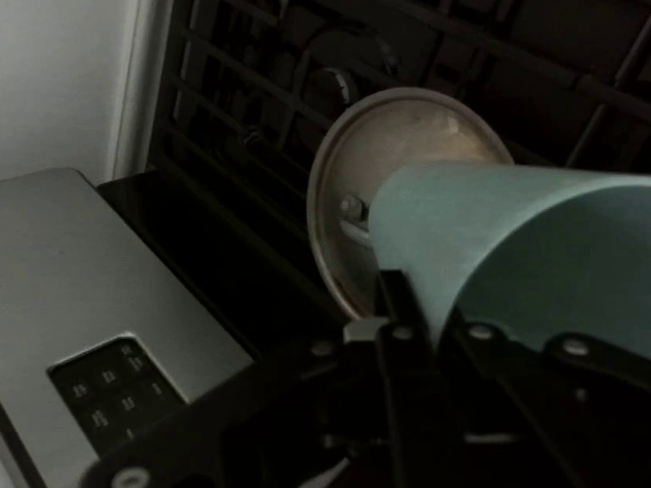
**Question:** Give me the range from the camera to the point at (94, 272). In centimetres, please.
**Answer:** 52.6

**Question:** I'd like the distance from the camera to the point at (48, 316). In centimetres, please.
**Answer:** 47.2

**Question:** What depth does the camera see the cup seen at (466, 215) at, in centimetres?
**Answer:** 15.2

